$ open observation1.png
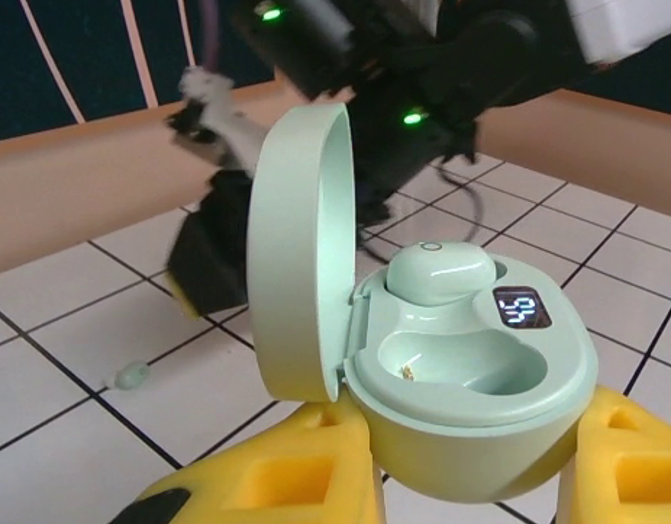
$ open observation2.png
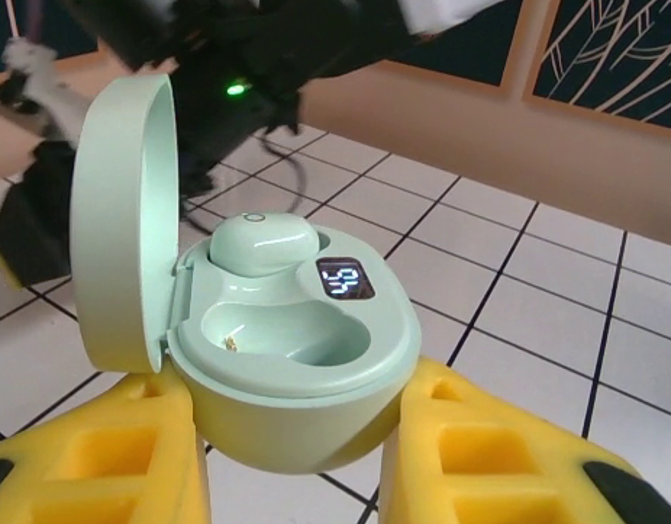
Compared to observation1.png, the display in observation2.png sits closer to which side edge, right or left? Left.
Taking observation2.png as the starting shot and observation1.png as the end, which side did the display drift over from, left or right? Left.
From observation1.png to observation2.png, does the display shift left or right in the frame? Left.
